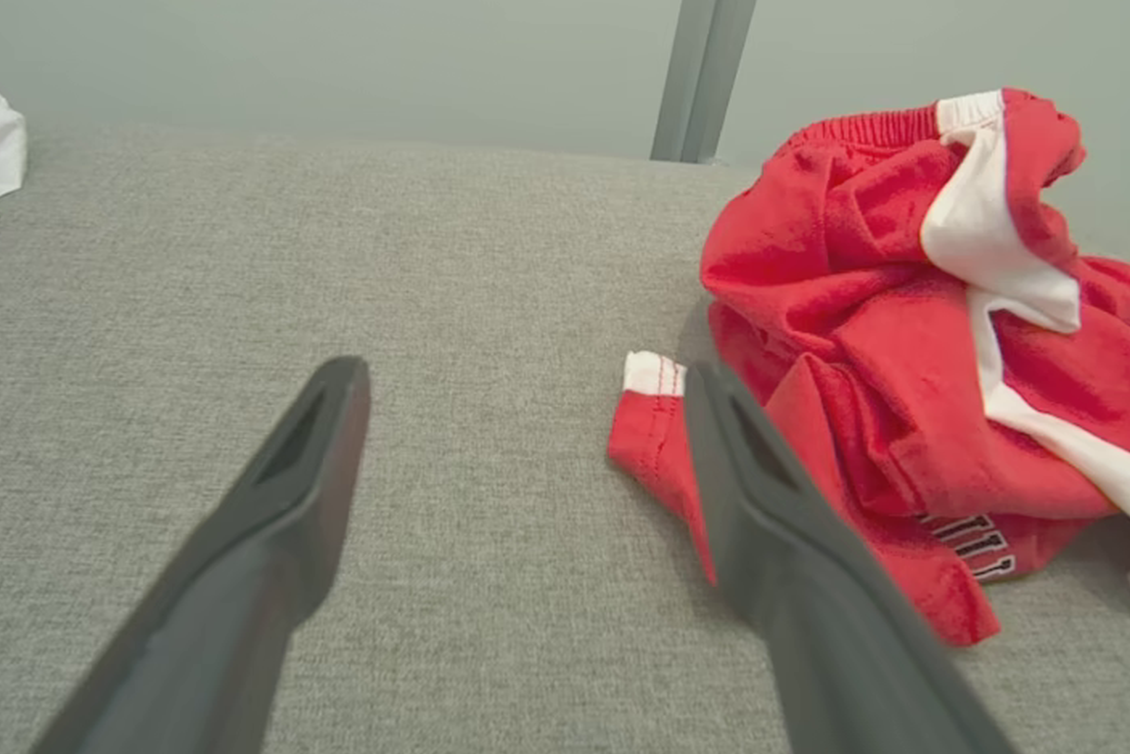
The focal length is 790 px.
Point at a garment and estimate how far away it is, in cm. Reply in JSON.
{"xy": [949, 349], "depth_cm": 21.3}
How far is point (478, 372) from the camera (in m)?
0.272
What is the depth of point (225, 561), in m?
0.073
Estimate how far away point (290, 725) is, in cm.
17.6
